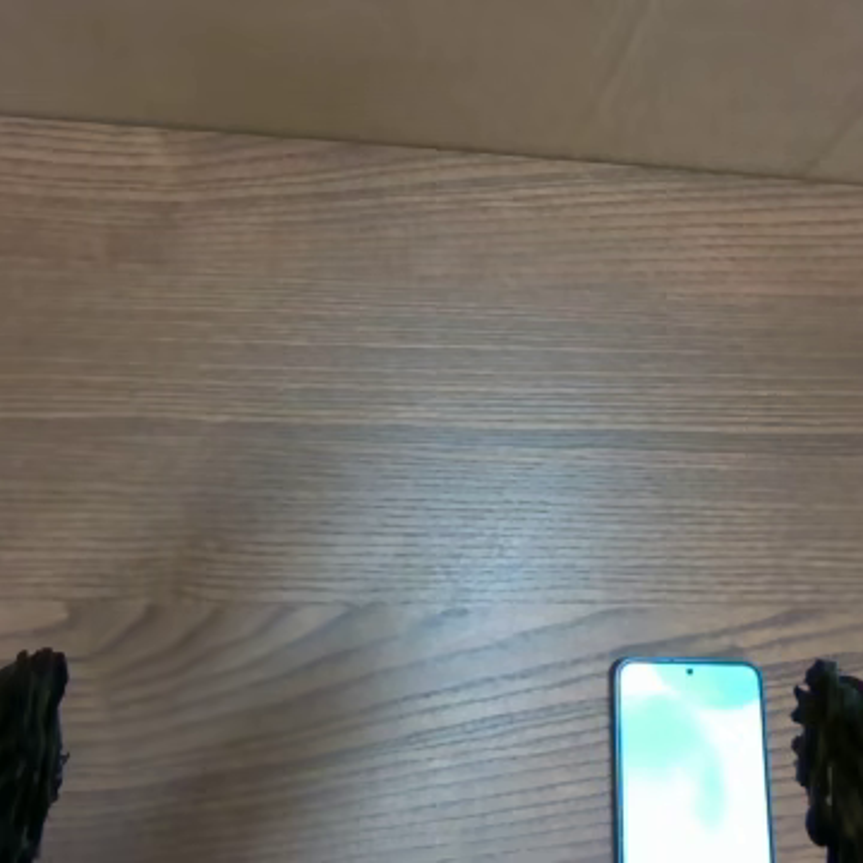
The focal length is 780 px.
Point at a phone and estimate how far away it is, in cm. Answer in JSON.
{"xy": [689, 710], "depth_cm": 37.8}
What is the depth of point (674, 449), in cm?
42.0
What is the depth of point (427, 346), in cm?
41.6
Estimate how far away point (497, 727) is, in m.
0.372
